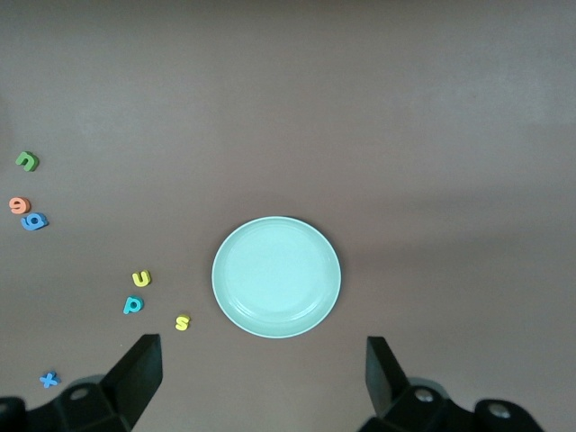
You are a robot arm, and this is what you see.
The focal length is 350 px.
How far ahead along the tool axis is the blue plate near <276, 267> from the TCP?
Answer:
38.4 centimeters.
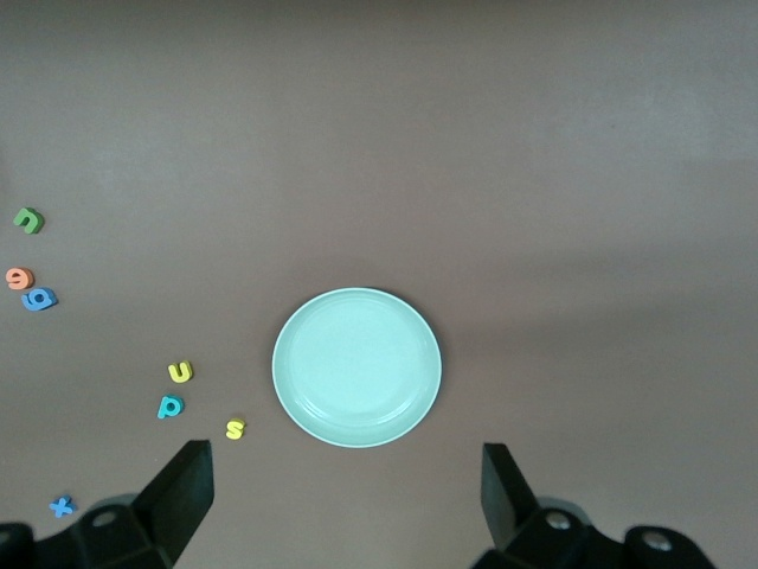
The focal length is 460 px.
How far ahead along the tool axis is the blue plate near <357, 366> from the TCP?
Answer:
38.6 centimeters.
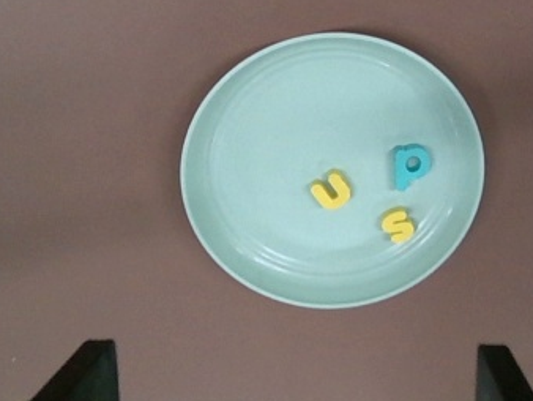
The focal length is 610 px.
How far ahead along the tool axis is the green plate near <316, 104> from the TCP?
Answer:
24.4 centimeters.
